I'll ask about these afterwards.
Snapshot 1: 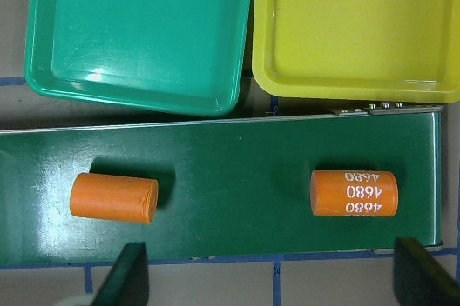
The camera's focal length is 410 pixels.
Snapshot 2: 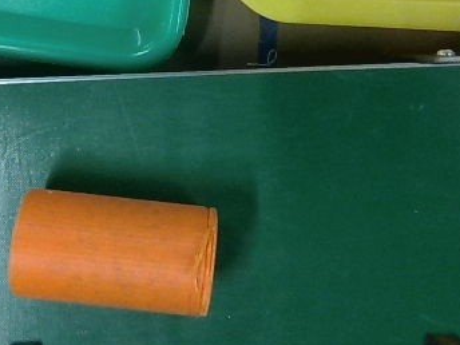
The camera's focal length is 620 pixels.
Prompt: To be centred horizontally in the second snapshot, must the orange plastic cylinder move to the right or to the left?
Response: right

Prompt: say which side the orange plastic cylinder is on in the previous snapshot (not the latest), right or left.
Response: right

